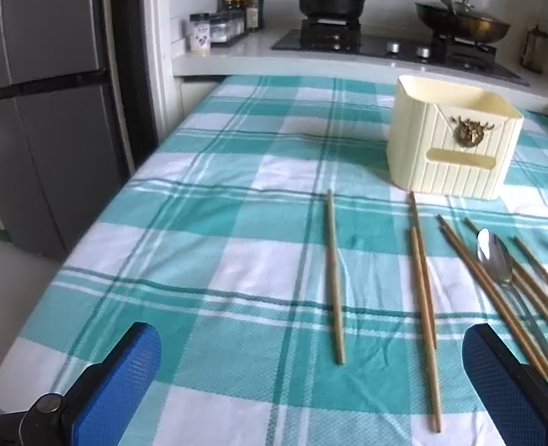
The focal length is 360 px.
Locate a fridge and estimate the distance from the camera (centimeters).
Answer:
(30, 72), 86.7 centimeters

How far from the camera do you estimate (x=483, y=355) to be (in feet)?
0.287

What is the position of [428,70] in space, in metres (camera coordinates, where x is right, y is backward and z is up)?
(0.375, -0.774, 0.381)

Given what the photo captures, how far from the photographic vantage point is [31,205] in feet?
3.965

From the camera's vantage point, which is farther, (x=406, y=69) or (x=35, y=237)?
(x=35, y=237)

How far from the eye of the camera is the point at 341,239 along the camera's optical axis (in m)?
0.373

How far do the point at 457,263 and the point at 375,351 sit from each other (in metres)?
0.145

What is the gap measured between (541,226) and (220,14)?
0.933 m

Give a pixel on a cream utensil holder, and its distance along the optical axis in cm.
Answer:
(453, 139), 38.7 cm

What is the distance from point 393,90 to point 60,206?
1179 millimetres

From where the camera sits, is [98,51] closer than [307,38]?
Yes

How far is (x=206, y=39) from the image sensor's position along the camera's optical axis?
0.867 m

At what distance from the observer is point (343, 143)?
1.817 feet

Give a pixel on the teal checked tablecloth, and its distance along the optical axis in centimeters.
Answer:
(221,246), 36.7 centimeters

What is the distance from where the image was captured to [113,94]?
87.2 centimetres

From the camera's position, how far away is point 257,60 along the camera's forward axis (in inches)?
32.38

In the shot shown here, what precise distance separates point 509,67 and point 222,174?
3.756 ft

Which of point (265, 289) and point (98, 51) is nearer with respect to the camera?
point (265, 289)

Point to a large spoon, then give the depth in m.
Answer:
[495,255], 0.321 m

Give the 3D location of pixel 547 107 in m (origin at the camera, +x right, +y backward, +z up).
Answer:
(0.722, -0.715, 0.316)

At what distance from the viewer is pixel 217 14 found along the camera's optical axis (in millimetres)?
900
